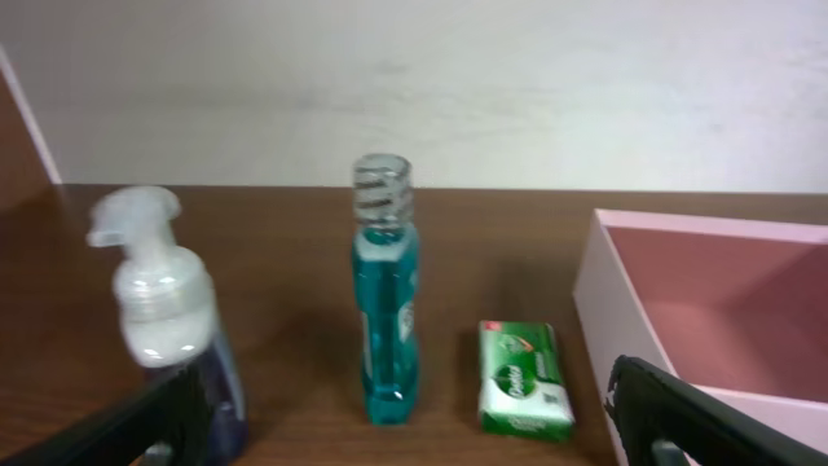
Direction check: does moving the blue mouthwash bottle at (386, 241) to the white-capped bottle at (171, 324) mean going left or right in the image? Left.
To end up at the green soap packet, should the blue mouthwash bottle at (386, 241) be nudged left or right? Right.
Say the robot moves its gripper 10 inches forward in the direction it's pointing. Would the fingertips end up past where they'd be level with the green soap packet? Yes.
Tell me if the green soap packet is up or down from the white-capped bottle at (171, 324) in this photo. Down.
